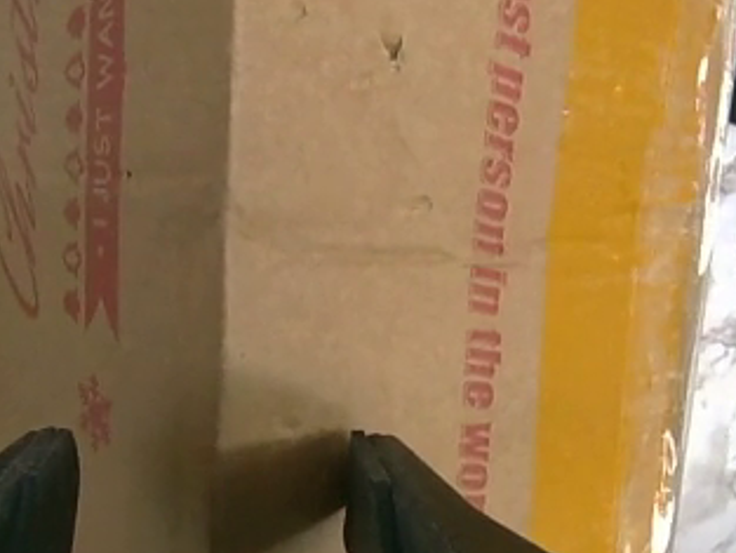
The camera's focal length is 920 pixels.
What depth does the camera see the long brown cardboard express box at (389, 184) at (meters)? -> 0.147 meters
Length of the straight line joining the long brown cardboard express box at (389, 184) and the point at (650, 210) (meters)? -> 0.068 meters
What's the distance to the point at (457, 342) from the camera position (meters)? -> 0.161 meters
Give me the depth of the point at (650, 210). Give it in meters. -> 0.191 meters
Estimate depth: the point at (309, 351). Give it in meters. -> 0.140 meters
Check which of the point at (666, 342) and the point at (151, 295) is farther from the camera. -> the point at (666, 342)
